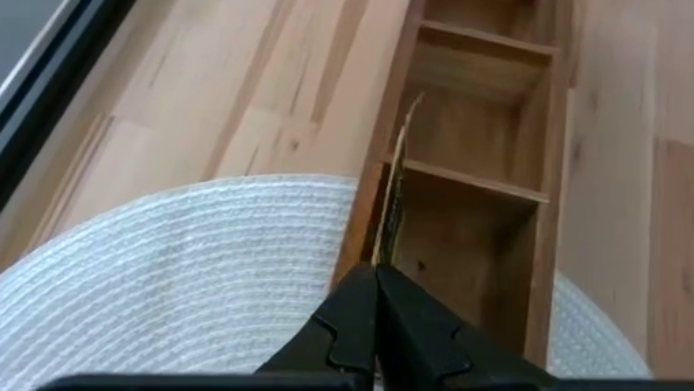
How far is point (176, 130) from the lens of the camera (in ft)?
0.798

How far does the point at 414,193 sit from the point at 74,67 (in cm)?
20.9

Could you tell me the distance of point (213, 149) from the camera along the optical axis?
239 millimetres

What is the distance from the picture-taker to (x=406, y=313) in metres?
0.078

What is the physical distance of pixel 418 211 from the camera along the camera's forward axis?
0.202 metres

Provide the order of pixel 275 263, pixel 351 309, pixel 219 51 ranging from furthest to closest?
pixel 219 51, pixel 275 263, pixel 351 309

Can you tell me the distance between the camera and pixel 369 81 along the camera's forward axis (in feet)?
0.851

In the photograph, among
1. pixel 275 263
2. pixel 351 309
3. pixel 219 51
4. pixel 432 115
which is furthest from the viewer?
pixel 219 51

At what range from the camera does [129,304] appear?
20.1cm

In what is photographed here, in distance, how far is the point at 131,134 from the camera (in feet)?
0.791

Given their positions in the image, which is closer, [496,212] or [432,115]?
[496,212]

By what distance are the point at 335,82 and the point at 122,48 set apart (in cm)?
13.1

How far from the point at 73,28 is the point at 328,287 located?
21.1 cm

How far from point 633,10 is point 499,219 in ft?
0.652

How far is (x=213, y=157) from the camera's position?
237 millimetres

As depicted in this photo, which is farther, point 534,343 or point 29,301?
point 29,301

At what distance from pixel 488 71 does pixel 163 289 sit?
191 millimetres

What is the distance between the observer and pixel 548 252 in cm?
16.6

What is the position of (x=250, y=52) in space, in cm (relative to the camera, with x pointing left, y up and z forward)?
(5.8, 8.5, 26.7)

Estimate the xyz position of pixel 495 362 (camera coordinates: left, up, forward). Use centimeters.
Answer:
(-2.1, -2.3, 6.1)

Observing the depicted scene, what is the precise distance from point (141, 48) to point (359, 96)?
0.135 meters

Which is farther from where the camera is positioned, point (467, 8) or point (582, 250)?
point (467, 8)

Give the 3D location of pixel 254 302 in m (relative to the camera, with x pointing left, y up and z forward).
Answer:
(0.043, -0.050, 0.202)
